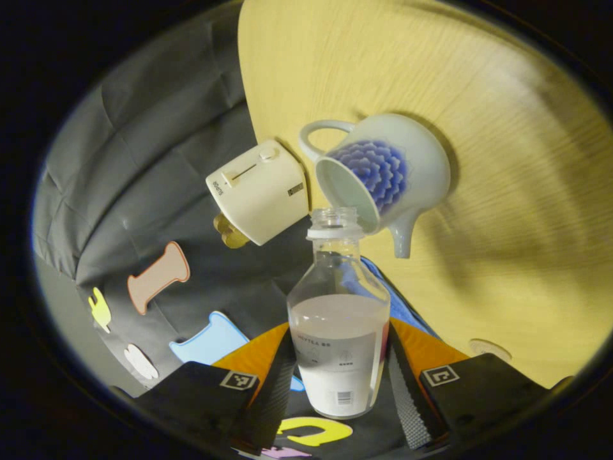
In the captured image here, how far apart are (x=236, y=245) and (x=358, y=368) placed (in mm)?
398

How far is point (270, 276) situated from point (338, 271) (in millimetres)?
437

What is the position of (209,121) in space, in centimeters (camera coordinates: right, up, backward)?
(-27.4, 32.7, -43.2)

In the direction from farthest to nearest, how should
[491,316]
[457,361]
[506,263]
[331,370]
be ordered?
[491,316]
[506,263]
[331,370]
[457,361]

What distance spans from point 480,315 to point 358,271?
24.2cm

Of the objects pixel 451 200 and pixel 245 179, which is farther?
pixel 245 179

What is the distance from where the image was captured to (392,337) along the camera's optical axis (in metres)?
0.106

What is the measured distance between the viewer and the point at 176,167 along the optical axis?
42.5 cm

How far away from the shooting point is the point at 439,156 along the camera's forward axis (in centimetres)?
10.8

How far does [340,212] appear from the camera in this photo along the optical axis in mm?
112

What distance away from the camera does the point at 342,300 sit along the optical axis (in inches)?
4.01

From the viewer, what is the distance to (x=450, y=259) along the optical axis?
0.189m

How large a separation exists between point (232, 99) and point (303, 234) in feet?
1.611

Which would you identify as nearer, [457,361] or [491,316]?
[457,361]

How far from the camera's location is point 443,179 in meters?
0.116

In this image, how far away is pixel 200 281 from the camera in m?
0.514

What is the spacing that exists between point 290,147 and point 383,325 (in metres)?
0.344

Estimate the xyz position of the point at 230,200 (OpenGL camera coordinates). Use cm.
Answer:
(-12.5, 5.3, -31.5)

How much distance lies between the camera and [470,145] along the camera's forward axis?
0.097 m

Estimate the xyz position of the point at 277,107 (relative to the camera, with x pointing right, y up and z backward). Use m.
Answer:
(-0.056, 0.227, -0.278)

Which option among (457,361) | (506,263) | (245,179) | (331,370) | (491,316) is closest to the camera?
(457,361)

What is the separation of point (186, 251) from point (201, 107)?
47.2cm

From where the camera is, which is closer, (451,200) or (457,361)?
(457,361)
